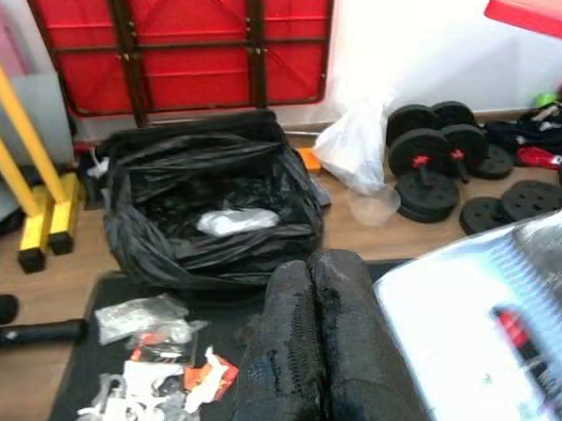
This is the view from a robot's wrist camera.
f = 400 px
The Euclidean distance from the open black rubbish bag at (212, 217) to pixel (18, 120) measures 575 mm.
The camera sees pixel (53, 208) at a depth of 1269 mm.
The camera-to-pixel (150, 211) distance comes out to 1038 mm.
